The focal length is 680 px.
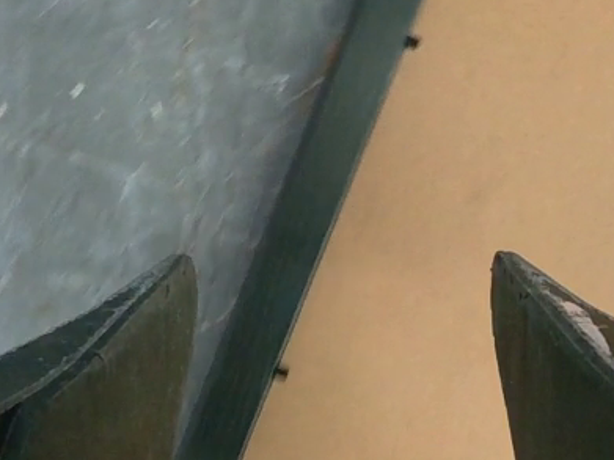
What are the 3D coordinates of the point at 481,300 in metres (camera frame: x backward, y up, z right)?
(-0.233, -0.024, 0.060)

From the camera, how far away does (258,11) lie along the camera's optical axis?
233 mm

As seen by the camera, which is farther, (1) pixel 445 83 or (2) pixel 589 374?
(1) pixel 445 83

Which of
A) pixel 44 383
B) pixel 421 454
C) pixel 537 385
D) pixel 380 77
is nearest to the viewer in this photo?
pixel 44 383

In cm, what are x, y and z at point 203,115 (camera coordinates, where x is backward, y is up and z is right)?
(-23.6, 4.0, -3.6)

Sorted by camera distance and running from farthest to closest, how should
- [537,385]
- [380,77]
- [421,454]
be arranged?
[421,454] → [380,77] → [537,385]

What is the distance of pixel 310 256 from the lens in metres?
0.224

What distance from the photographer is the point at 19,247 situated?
238mm

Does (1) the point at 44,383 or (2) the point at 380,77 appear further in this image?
(2) the point at 380,77

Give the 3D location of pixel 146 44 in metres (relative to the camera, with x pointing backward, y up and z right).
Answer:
(-0.232, 0.064, -0.055)

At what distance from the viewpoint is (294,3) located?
23.3 centimetres

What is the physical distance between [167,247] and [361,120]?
8.1 centimetres

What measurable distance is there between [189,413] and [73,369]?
0.515 feet

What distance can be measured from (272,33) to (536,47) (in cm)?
9.1

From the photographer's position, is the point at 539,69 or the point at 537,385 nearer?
the point at 537,385

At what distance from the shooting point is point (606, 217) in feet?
0.761

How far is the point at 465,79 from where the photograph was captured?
0.728 ft

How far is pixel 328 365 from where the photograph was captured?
0.233 meters

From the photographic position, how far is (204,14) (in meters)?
0.232

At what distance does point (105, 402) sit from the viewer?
0.096 meters

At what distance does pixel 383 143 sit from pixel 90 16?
0.108 meters

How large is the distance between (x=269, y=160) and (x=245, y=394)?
3.13 inches
